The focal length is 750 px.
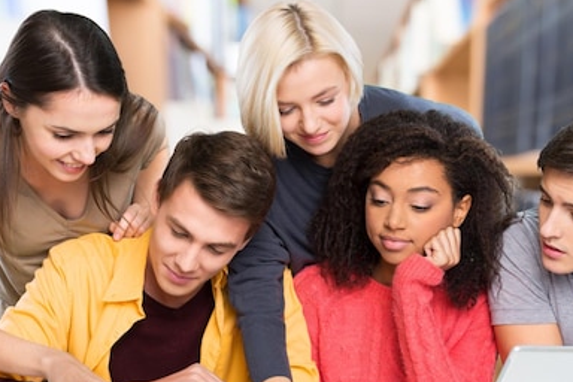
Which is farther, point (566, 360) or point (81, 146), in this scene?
point (81, 146)

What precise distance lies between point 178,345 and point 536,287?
1.92ft

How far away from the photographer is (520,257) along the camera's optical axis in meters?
1.19

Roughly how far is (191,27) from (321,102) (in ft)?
5.46

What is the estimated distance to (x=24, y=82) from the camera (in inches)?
43.4

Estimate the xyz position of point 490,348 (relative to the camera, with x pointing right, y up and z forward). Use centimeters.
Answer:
(34, -26, 122)

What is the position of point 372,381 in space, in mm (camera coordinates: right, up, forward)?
(146, -323, 1254)

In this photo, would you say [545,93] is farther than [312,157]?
Yes

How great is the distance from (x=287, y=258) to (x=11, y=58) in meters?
0.53

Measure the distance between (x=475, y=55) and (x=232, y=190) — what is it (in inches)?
78.2

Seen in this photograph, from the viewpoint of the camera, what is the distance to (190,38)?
114 inches

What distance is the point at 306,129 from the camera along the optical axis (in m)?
1.25

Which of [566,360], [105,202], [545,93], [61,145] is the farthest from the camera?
[545,93]

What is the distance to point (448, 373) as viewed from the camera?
1151 mm

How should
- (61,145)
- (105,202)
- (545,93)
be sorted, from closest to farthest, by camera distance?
1. (61,145)
2. (105,202)
3. (545,93)

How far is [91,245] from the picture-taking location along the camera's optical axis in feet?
4.01

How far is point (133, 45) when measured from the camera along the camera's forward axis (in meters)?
2.18

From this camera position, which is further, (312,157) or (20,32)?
(312,157)

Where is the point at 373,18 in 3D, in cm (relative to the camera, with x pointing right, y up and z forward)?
(58, 113, 492)

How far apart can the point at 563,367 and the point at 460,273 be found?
48 centimetres

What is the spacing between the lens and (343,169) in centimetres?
126

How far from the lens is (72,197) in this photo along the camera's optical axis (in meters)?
1.32

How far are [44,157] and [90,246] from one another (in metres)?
0.17
